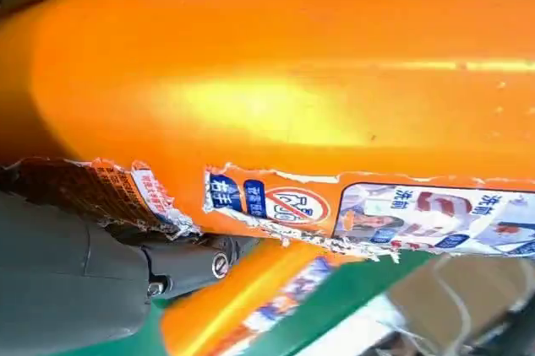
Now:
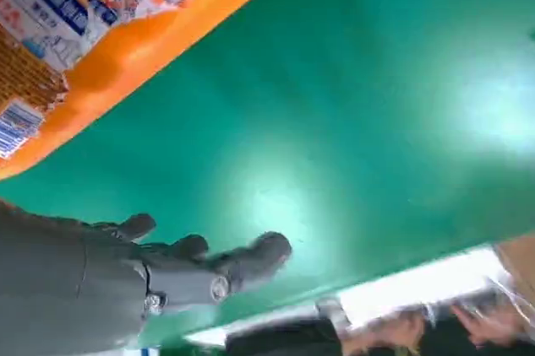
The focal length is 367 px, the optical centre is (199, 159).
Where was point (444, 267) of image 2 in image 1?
[354, 324]
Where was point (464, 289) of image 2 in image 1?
[376, 340]
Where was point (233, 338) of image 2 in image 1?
out of view
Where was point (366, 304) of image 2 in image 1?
out of view
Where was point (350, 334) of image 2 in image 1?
out of view
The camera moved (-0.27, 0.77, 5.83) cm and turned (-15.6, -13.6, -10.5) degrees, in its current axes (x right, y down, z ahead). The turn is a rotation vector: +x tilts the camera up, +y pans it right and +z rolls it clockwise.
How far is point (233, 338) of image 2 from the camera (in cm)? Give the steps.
In image 1: out of view, so can't triangulate
Depth ~ 80.3 cm
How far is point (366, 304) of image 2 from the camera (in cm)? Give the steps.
In image 1: out of view, so can't triangulate
Depth ~ 65.8 cm
